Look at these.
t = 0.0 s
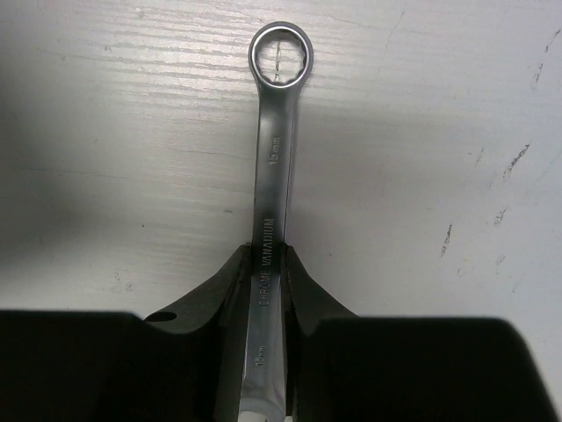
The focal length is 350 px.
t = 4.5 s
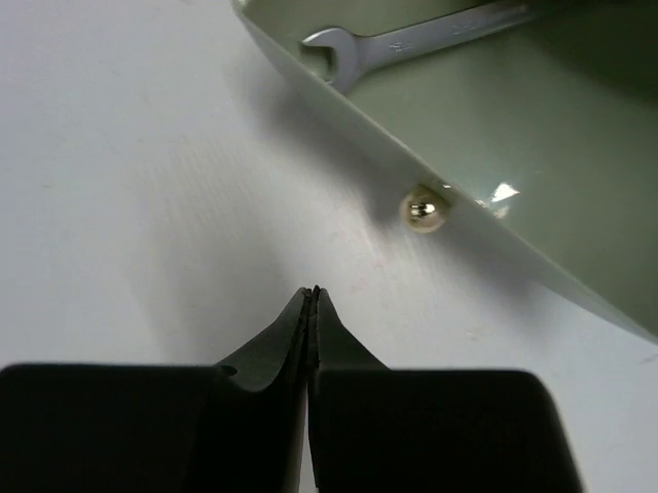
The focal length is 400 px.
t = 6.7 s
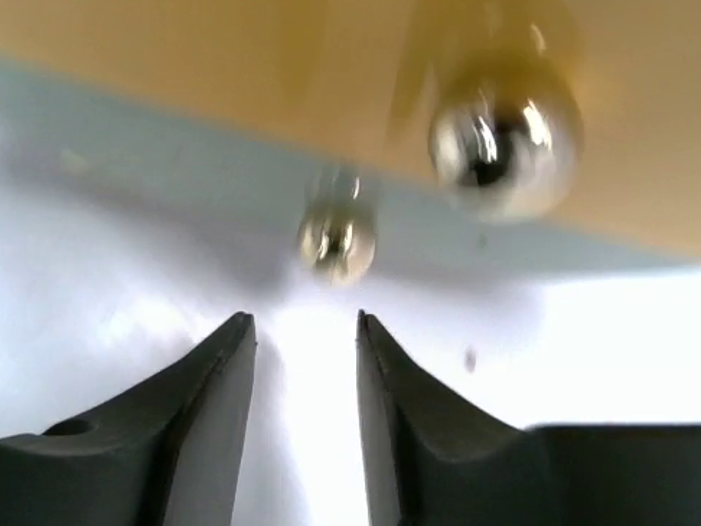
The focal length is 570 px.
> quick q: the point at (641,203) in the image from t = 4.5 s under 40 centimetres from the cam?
Yes
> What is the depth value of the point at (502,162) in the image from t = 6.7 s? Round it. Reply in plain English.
Along the camera's viewing axis, the point at (502,162) in the image from t = 6.7 s is 9 centimetres out.
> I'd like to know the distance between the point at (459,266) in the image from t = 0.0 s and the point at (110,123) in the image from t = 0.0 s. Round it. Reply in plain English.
The point at (110,123) in the image from t = 0.0 s lies at a distance from the point at (459,266) in the image from t = 0.0 s of about 16 centimetres.
